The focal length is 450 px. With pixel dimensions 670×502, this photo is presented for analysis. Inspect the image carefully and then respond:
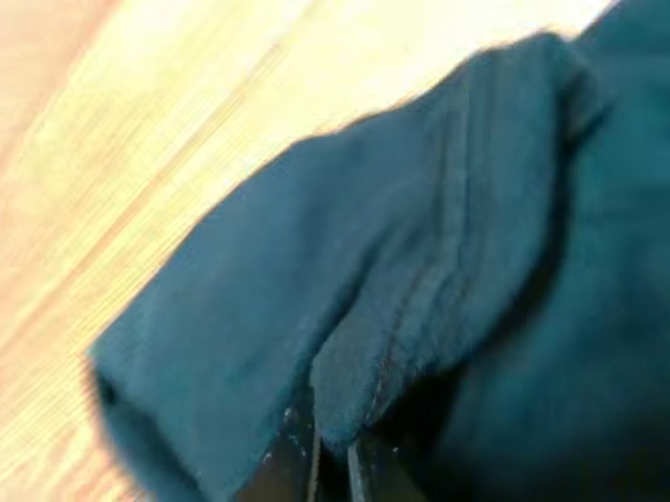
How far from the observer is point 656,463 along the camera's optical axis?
0.103m

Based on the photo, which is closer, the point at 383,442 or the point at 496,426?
the point at 383,442

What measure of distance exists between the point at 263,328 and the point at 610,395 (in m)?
0.103

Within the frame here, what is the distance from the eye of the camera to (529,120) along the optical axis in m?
0.128

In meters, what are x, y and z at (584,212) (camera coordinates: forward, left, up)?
(0.119, -0.066, 0.010)

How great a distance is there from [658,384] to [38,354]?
1.064ft

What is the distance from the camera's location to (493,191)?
12.9 centimetres

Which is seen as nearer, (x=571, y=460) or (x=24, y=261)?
(x=571, y=460)

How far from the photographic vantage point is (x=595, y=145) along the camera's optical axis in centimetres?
12.2

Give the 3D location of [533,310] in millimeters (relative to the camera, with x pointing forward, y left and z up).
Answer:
(119, -52, -16)

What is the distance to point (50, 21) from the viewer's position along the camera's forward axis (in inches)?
12.45

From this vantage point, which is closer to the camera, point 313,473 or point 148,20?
point 313,473

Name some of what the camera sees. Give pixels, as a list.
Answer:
- cloth (370, 356)

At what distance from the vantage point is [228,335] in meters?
0.163

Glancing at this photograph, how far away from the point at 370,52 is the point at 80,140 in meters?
0.228

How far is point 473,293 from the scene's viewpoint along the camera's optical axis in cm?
12.5

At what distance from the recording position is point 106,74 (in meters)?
0.307

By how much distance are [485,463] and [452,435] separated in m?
0.010
